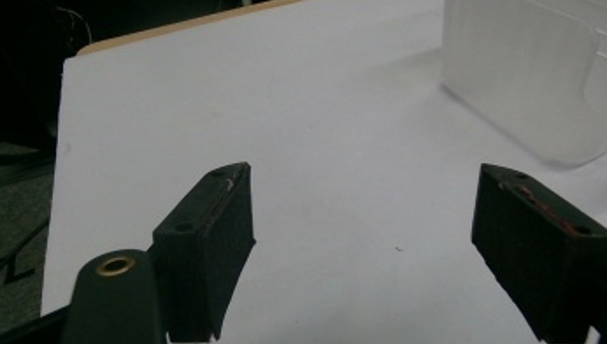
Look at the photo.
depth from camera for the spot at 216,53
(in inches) 15.2
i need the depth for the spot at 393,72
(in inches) 13.0
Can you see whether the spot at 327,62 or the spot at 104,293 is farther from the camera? spot at 327,62
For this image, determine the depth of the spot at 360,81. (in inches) 12.9
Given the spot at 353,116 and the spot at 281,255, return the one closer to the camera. spot at 281,255
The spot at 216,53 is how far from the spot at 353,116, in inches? 6.8
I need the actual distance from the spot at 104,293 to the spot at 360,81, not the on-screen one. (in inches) 11.6
